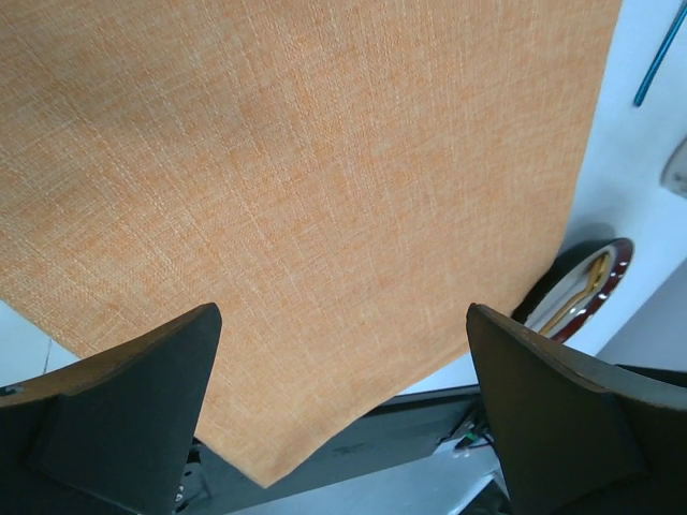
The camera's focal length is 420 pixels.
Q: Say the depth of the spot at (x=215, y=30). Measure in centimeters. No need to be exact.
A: Around 17cm.
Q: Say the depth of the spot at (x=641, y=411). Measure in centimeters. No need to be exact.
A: Around 6cm.
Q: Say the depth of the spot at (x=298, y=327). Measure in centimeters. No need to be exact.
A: Around 31cm.
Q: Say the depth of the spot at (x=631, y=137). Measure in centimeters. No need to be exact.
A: Around 39cm.
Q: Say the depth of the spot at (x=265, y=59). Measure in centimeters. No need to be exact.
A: Around 19cm.
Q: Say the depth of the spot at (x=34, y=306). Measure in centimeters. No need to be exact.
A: Around 19cm.
